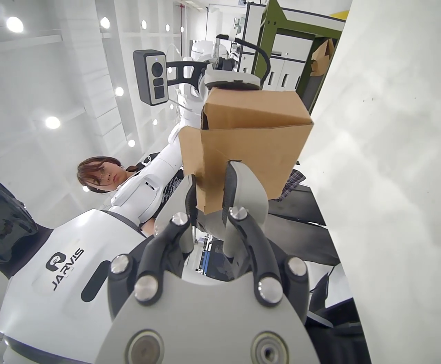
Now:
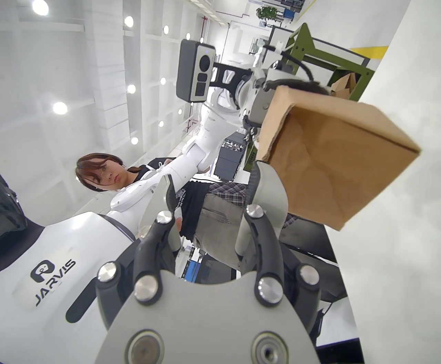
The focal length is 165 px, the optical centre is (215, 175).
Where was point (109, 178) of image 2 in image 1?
[108, 178]
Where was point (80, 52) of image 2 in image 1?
[62, 63]
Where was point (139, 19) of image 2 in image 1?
[114, 19]
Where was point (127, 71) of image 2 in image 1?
[112, 74]
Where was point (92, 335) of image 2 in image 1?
[106, 311]
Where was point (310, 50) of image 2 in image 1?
[283, 23]
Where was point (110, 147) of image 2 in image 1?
[109, 153]
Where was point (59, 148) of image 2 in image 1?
[60, 161]
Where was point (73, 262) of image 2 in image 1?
[82, 250]
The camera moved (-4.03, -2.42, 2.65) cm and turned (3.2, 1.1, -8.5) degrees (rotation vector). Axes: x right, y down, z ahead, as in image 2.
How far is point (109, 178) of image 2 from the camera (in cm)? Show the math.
Same point in image 1: (108, 178)
Lens distortion: small
Corrected for the turn = (108, 178) rotated by (-3.2, -1.1, 8.5) degrees = (104, 171)
Shift in y = 171 − 178 = -7 px, too small to triangulate
Depth by eye ≈ 69.2 cm
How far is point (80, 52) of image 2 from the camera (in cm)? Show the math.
Same point in image 1: (62, 63)
Lens distortion: too large to triangulate
Depth by eye ≈ 292.7 cm
